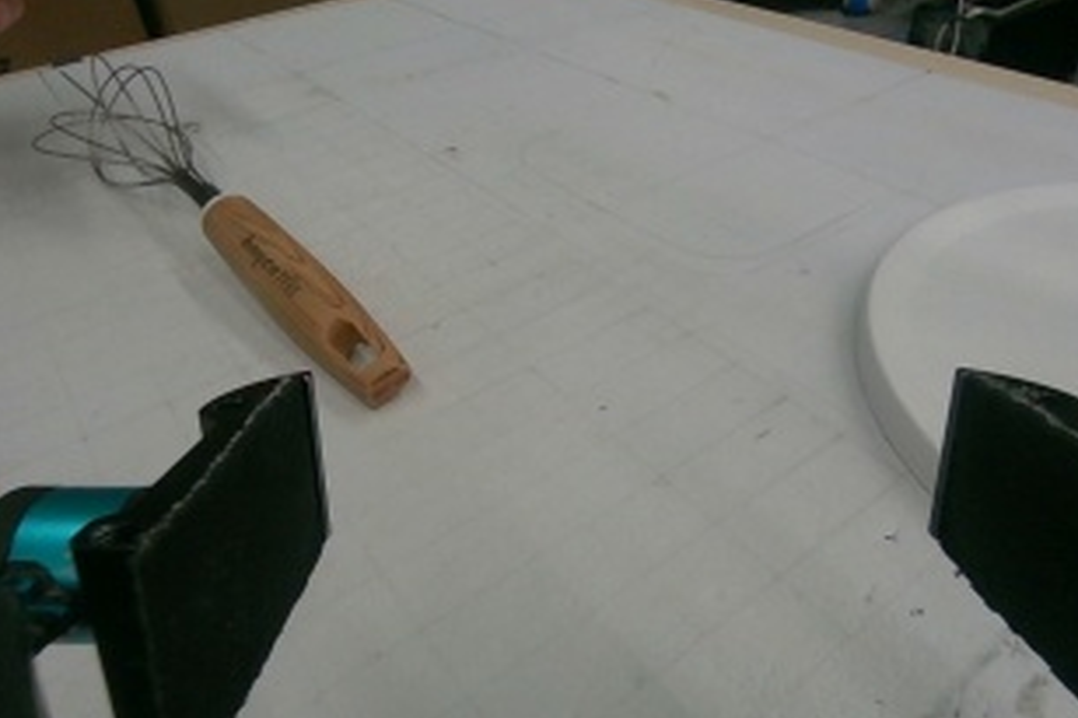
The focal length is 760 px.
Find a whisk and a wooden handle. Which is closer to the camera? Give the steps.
Whisk: pixel (124, 134), depth ≈ 40.2 cm
Wooden handle: pixel (309, 302), depth ≈ 23.7 cm
Comparison: 23.7 < 40.2
Closer: wooden handle
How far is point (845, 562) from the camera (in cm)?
17.4
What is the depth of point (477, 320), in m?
0.255
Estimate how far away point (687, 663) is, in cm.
15.8
